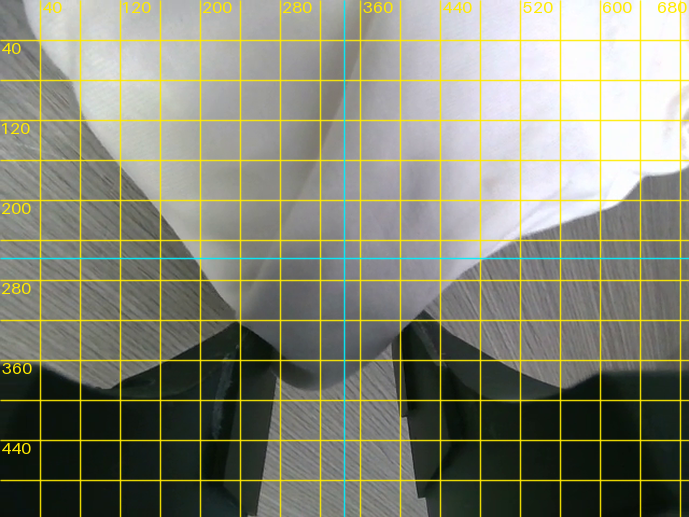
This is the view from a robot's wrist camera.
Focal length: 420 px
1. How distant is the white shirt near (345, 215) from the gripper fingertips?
Around 54mm to the white shirt near (345, 215).
